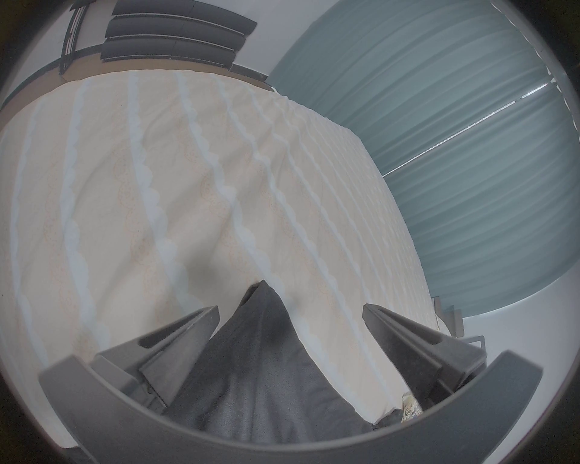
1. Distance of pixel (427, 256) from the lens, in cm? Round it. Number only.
111
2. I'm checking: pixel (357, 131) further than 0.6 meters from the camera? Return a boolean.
true
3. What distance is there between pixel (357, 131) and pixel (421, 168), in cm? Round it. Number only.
60
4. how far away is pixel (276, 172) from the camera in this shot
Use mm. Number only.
223
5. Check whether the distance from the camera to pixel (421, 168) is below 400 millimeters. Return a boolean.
false
